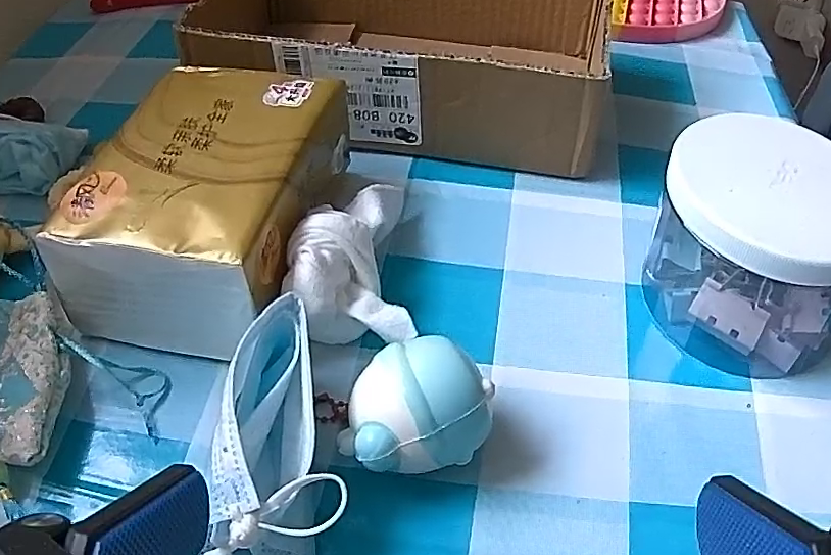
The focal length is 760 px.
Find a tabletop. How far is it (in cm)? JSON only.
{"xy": [585, 501], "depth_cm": 27.2}
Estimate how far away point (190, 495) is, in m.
0.12
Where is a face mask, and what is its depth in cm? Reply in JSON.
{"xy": [269, 419], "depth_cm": 23.8}
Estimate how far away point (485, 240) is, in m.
0.36
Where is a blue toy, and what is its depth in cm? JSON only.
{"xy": [422, 409], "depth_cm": 24.8}
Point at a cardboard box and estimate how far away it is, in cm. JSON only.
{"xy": [401, 61], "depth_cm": 35.9}
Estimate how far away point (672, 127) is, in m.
0.45
